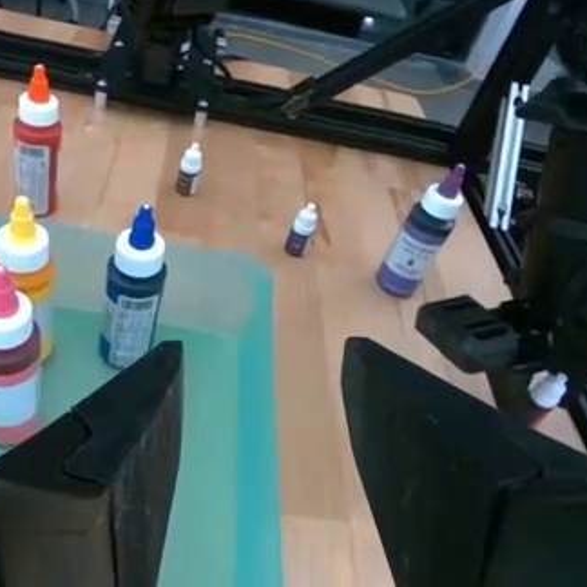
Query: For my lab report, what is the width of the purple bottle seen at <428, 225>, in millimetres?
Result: Looks like 33 mm.
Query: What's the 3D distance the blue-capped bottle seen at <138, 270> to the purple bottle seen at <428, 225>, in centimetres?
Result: Around 24.1 cm.
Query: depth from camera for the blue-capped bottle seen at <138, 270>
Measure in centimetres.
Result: Roughly 32.4 cm.
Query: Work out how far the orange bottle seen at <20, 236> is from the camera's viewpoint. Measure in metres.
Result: The orange bottle seen at <20, 236> sits about 0.306 m away.
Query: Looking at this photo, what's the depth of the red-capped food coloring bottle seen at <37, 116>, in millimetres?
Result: Depth: 417 mm.
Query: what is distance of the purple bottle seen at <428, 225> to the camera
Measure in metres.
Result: Estimated at 0.446 m.
